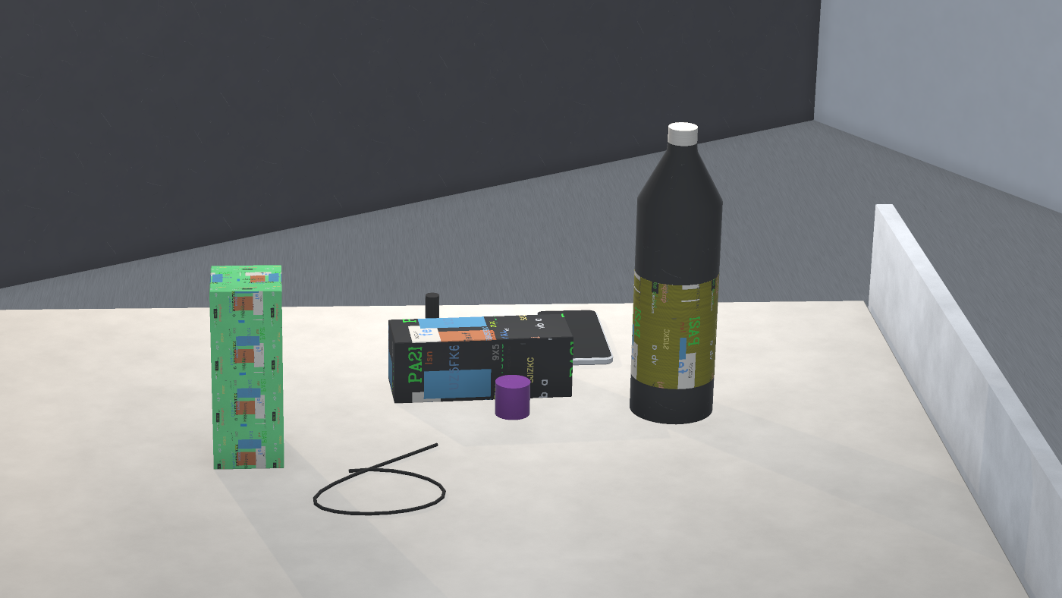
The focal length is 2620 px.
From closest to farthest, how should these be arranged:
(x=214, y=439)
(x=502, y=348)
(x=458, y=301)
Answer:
(x=214, y=439)
(x=502, y=348)
(x=458, y=301)

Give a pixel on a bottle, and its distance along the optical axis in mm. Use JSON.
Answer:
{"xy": [676, 286], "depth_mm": 2681}

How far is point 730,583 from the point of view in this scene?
2.400 metres

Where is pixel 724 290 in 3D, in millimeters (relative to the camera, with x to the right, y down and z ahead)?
(391, -18, 5294)

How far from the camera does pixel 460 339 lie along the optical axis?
9.053 feet

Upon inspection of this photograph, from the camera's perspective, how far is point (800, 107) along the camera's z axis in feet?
20.886

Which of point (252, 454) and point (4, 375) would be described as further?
point (4, 375)

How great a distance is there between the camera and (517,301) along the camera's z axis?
521.0 cm

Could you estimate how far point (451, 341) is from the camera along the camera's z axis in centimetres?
275.6

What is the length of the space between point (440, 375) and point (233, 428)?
269 millimetres

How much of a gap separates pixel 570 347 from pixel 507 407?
0.101 meters

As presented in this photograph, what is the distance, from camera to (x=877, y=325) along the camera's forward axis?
3.012 m

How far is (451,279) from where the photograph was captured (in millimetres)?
5318

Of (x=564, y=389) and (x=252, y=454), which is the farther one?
(x=564, y=389)

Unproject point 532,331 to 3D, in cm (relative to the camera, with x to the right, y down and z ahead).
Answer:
(0.1, 3.4, 278.6)

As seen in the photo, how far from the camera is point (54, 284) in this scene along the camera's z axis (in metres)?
5.243

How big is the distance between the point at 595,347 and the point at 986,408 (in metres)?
0.512

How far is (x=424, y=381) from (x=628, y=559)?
415 millimetres
